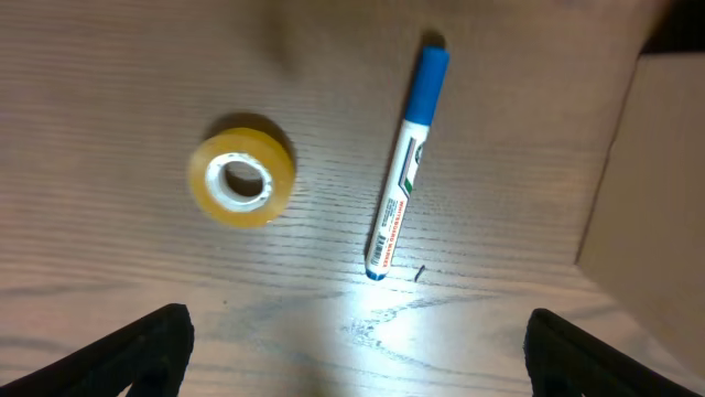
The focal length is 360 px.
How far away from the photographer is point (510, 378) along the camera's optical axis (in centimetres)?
27.6

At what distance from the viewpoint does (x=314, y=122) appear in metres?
0.202

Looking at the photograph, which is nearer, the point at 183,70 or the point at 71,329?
the point at 183,70

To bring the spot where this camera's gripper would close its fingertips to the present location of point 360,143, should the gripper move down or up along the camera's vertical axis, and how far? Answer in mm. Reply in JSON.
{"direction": "up", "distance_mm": 65}

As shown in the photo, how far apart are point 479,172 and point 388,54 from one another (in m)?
0.087

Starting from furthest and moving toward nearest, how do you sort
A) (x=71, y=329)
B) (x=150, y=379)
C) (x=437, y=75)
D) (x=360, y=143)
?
(x=71, y=329), (x=360, y=143), (x=437, y=75), (x=150, y=379)

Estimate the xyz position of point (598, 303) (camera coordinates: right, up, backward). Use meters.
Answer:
(0.173, -0.075, -0.252)

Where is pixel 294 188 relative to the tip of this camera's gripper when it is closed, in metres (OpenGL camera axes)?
(-0.036, 0.040, -0.121)

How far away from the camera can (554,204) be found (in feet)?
0.734

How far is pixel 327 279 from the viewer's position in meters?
0.239

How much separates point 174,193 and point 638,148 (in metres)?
0.260

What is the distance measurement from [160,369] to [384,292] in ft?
0.577

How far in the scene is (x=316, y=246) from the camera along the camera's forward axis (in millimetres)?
231

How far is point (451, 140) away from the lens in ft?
0.682

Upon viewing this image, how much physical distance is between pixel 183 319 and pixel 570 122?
0.217 m

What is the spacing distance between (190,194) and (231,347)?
0.119m

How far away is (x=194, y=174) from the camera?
0.633ft

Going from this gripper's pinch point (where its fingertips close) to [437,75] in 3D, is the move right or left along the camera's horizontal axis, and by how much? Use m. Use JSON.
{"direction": "right", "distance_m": 0.043}

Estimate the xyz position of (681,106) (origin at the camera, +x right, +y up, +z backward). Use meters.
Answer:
(0.149, 0.042, -0.162)

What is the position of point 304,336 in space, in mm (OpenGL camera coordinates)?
(-37, -99, -257)

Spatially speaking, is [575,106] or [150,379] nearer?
[150,379]

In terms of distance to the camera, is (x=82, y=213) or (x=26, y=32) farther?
(x=82, y=213)

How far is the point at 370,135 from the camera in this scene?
0.206m

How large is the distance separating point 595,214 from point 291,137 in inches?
7.55

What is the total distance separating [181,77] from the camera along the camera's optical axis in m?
0.192

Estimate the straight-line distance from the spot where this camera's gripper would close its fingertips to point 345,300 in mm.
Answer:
155

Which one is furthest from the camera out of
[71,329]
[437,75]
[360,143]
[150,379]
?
[71,329]
